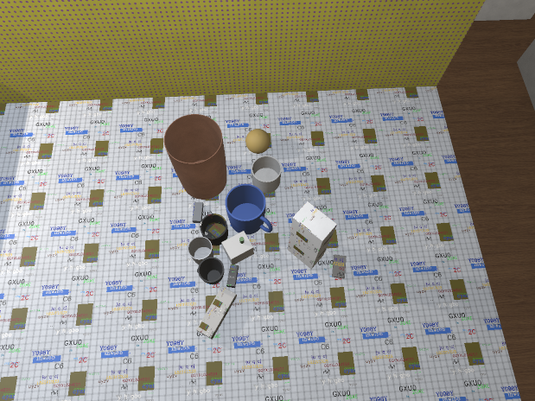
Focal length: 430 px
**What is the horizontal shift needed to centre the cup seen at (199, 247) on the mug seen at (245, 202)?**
15.0cm

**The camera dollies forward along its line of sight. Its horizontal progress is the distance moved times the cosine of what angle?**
66 degrees

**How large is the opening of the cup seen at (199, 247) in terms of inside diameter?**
5.4cm

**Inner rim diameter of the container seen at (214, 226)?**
6.1cm

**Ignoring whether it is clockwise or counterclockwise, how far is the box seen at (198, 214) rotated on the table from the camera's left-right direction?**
88 degrees

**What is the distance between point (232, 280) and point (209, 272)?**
6.2cm

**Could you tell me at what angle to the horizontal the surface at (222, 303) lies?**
0 degrees

